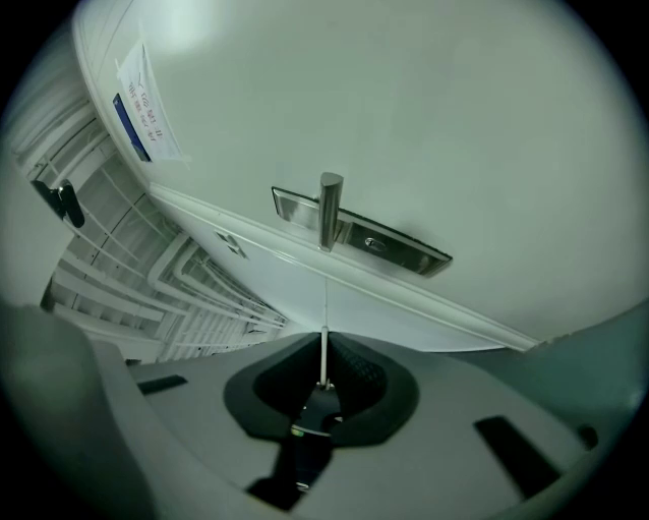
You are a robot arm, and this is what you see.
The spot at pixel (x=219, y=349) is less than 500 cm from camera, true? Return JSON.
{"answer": true}

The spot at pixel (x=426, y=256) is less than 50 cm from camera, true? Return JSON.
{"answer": true}

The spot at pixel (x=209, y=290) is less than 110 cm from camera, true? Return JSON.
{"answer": false}

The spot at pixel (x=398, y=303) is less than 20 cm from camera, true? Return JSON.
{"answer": false}

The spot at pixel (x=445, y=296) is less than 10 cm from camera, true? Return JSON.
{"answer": false}

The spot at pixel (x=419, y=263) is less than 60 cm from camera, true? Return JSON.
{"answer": true}

